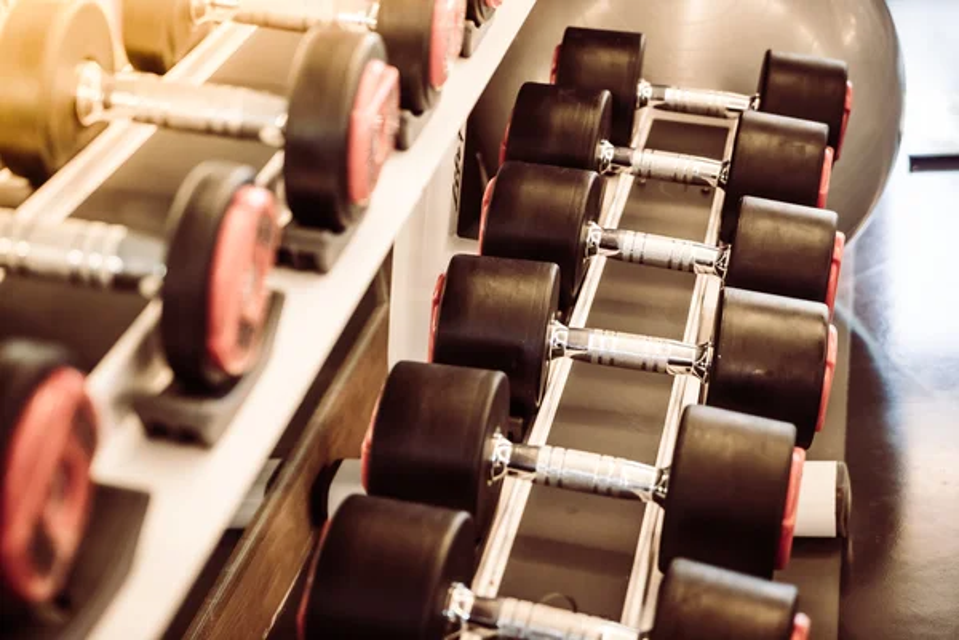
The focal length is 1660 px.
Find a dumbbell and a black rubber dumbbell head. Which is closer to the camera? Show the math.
Dumbbell: at (694, 490), depth ≈ 123.0 cm
Black rubber dumbbell head: at (216, 276), depth ≈ 97.2 cm
Compare the depths: 97.2 < 123.0
Answer: black rubber dumbbell head
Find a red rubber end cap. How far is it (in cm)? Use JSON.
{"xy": [242, 280], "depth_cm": 100.5}
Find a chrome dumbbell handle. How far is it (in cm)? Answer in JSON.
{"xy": [179, 104], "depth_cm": 114.2}
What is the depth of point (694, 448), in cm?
124.1
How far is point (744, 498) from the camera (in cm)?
122.2
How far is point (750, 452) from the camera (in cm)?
123.6
